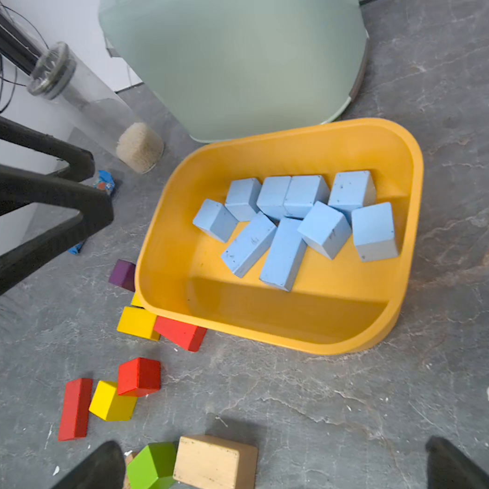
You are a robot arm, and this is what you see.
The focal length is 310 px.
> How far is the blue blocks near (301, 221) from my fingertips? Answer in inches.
About 8.6 in
